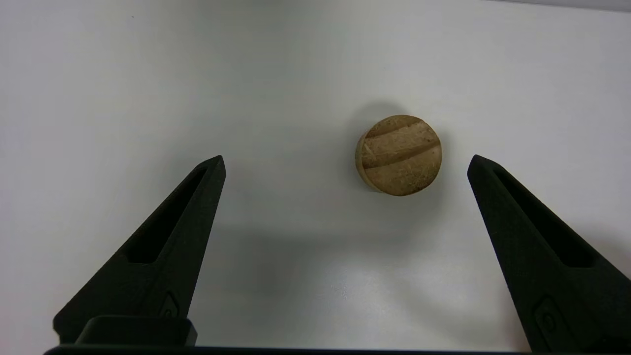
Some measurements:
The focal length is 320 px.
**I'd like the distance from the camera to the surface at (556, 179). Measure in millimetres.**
157 millimetres

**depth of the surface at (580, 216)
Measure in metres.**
0.159 metres

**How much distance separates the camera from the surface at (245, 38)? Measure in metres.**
0.152 metres

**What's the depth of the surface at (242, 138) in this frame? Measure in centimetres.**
15.5 centimetres

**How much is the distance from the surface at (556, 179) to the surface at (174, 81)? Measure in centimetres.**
19.3 centimetres

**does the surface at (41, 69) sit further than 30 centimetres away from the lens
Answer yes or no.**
No

